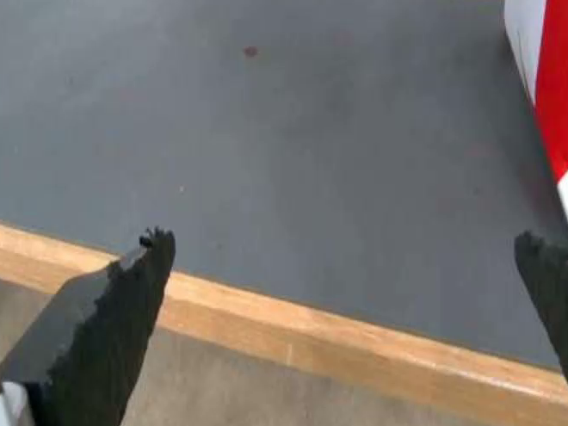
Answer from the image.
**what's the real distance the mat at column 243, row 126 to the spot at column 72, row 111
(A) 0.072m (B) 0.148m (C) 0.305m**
B

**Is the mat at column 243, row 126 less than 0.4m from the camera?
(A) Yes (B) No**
A

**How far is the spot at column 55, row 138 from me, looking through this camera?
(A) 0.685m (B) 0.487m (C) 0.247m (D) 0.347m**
D

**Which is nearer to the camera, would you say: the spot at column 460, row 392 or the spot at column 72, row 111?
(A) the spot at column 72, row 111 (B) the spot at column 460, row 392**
B

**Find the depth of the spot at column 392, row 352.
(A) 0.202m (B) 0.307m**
A

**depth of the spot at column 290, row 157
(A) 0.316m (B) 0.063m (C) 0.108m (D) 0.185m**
A

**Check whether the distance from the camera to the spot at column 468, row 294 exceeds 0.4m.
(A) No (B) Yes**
A

